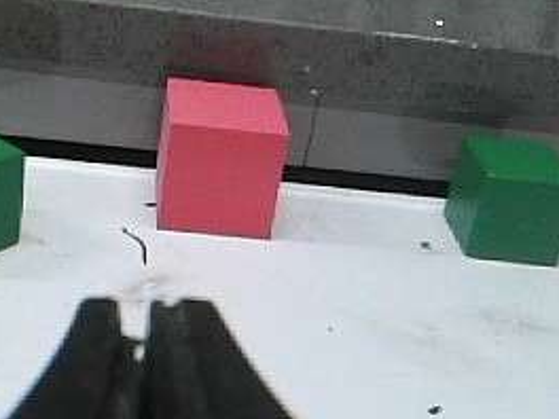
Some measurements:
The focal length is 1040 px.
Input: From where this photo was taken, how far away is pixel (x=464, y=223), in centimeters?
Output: ~55.8 centimeters.
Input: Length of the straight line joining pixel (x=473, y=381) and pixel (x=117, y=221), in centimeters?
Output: ~18.6 centimeters.
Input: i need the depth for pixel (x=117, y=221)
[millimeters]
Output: ~522 millimeters.
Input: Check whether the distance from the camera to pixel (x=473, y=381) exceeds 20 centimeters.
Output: Yep.
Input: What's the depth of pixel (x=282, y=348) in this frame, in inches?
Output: ~17.9 inches.
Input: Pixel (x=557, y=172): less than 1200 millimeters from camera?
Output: Yep.
